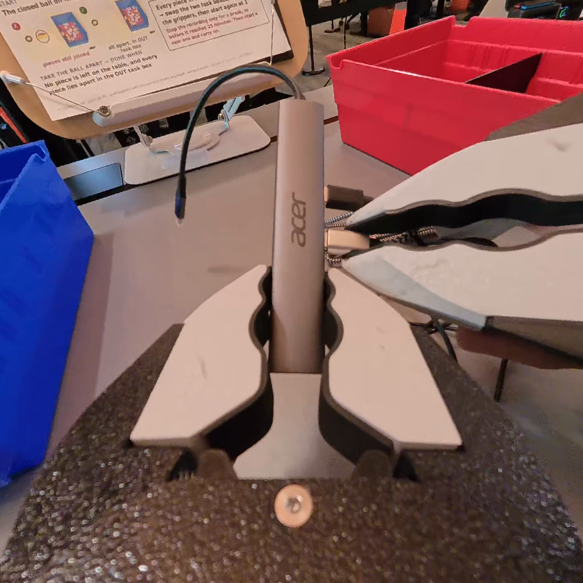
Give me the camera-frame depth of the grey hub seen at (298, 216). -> 4.8 inches.
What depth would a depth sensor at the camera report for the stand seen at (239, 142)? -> 19.3 inches.
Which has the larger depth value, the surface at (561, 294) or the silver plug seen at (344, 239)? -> The silver plug seen at (344, 239).
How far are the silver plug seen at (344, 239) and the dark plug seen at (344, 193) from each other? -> 0.8 inches.
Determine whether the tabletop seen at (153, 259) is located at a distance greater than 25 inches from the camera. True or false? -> False.
